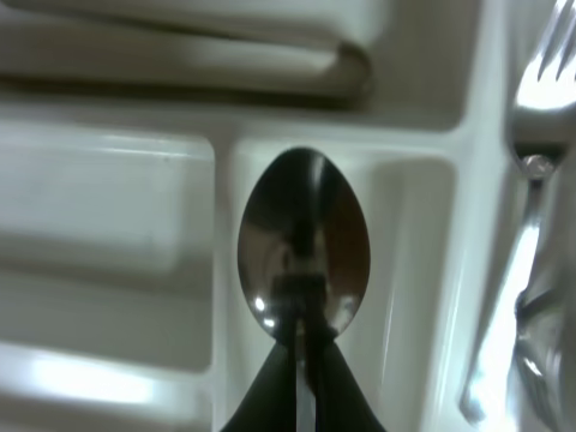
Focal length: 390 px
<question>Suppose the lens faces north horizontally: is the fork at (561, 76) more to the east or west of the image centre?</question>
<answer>East</answer>
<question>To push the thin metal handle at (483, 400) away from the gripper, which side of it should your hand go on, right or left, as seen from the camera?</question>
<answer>Left</answer>
